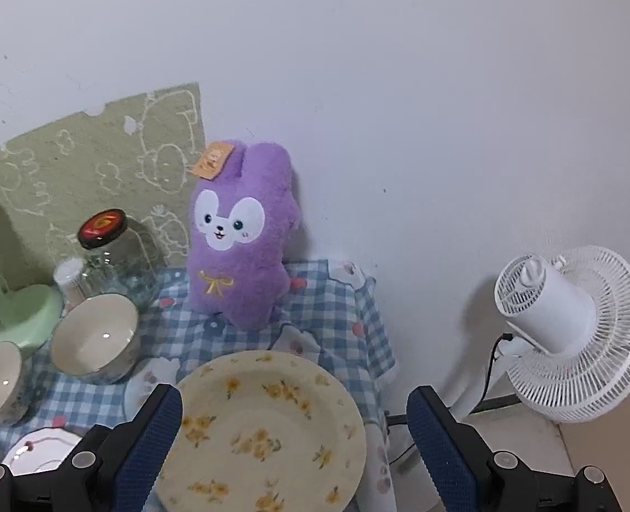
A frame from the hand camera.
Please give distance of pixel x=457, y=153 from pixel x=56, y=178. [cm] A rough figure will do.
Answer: approx. 57 cm
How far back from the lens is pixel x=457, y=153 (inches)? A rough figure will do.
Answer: approx. 17 in
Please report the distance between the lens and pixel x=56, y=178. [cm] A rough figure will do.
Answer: approx. 39 cm
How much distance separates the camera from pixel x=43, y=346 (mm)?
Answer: approx. 389 mm
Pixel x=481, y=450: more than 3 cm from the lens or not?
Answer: yes
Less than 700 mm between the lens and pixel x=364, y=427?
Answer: yes
